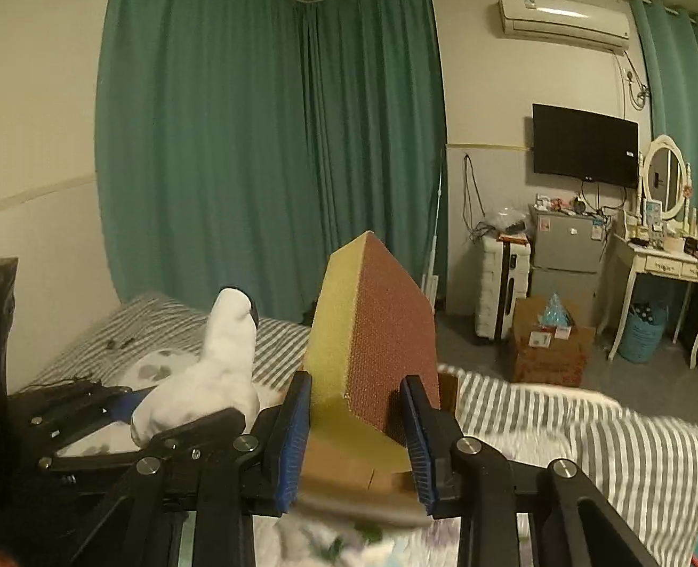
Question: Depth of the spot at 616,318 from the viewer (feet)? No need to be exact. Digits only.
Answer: 5

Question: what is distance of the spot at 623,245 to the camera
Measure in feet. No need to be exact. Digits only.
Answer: 5

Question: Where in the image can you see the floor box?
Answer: 550,344

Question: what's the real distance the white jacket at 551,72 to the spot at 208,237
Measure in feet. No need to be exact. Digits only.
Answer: not in frame

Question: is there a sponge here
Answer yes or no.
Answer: yes

